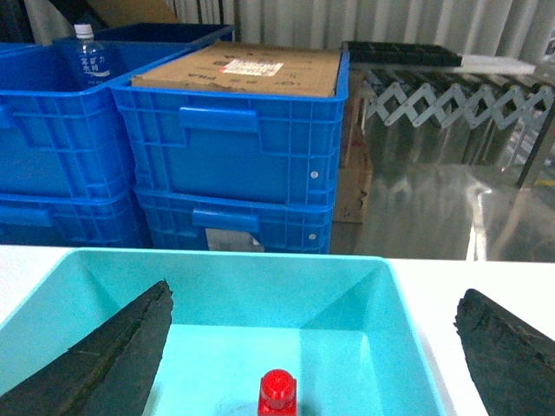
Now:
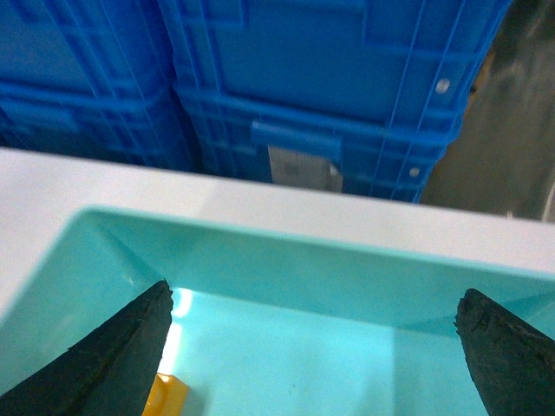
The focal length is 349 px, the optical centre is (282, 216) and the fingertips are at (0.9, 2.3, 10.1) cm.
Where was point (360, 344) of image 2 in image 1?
[275, 343]
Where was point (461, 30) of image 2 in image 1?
[315, 142]
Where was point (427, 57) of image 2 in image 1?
[300, 158]
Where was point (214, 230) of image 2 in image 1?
[174, 261]
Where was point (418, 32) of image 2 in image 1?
[291, 143]
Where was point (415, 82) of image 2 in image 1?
[297, 174]
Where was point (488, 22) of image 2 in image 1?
[328, 136]
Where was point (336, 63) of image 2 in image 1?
[247, 165]
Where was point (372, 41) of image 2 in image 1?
[266, 150]
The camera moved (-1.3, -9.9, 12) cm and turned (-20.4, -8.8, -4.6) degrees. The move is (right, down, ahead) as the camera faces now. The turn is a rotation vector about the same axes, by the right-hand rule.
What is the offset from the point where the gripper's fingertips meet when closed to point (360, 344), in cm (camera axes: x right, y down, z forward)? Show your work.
Same point in image 1: (275, 343)
Lens distortion: small
Corrected for the turn = (275, 343) rotated by (20.4, 8.8, 4.6) degrees = (323, 215)
Disparity in y = 215 - 344 = -129 px
Pixels from centre = 215 - 216 = -1 px
Depth = (focal length * move down - pixels from centre * move ahead) / disparity = (349 * (-9.9) - (-1) * 12) / (-129) = (-3455.1 - (-12)) / (-129) = -3443.1 / (-129) = 26.7 cm
Right of the camera = (x - centre x) * depth / focal length = (360 - 282) * 26.7 / 349 = 6.0 cm
Down from the camera = (y - centre y) * depth / focal length = (344 - 216) * 26.7 / 349 = 9.8 cm
Offset = (right, down, depth) - fingertips = (6.0, 9.8, 26.7) - (0.9, 2.3, 10.1) = (5.1, 7.5, 16.6) cm
Would closing now pinch that exact spot? no
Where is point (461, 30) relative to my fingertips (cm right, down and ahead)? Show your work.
Same point in image 1: (315, 142)
Lens distortion: small
Corrected for the turn = (315, 142) rotated by (20.4, 8.8, 4.6) degrees = (393, -4)
Disparity in x = 393 - 461 = -68 px
Pixels from centre = 393 - 282 = 111 px
Depth = (focal length * move right - pixels from centre * move ahead) / disparity = (349 * (-1.3) - 111 * 12) / (-68) = (-453.7 - 1332) / (-68) = -1785.7 / (-68) = 26.3 cm
Right of the camera ~ 13.7 cm
Down from the camera ~ -14.3 cm
Offset = (right, down, depth) - fingertips = (13.7, -14.3, 26.3) - (0.9, 2.3, 10.1) = (12.8, -16.6, 16.2) cm
Would closing now pinch that exact spot? no
